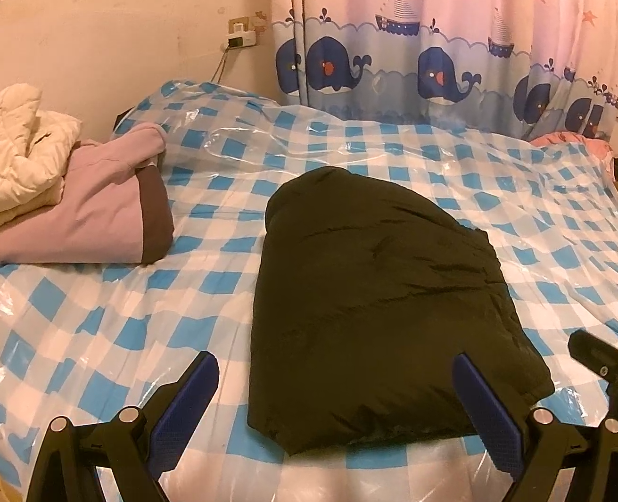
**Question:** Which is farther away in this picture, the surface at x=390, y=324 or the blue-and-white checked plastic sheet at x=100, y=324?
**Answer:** Looks like the blue-and-white checked plastic sheet at x=100, y=324.

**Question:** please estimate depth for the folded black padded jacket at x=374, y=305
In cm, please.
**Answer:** Somewhere near 22.6 cm.

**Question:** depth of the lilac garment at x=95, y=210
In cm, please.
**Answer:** 40.2 cm.

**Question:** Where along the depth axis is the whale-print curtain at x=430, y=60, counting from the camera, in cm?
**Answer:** It's 83.9 cm away.

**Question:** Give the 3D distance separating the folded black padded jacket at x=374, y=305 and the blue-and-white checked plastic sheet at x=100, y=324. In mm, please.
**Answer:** It's about 392 mm.

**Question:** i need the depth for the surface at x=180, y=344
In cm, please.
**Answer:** That's 32.4 cm.

